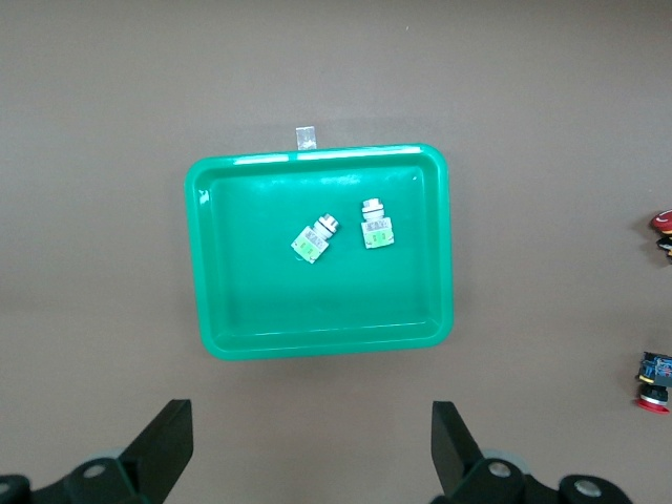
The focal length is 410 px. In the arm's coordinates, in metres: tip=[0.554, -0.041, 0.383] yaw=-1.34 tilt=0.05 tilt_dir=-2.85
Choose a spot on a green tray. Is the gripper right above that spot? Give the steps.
Green tray: at (267, 303)
Spot straight below the gripper: (330, 262)
Error right in the image ≈ -0.088 m
Error up in the image ≈ -0.054 m
Image right, in the arm's axes = (cos(yaw), sin(yaw)) = (cos(-1.34), sin(-1.34)) = (0.229, -0.973)
Image up, in the arm's axes = (-sin(yaw), cos(yaw)) = (0.973, 0.229)
Move = error right × image right + error up × image up = -0.088 × (0.229, -0.973) + (-0.054) × (0.973, 0.229) = (-0.073, 0.073) m
New position = tip + move = (0.554, -0.041) + (-0.073, 0.073) = (0.481, 0.032) m
Distance to move = √((-0.073)² + 0.073²) = 0.103 m
Lined up (within 0.02 m)? 0.103 ≥ 0.02, so no
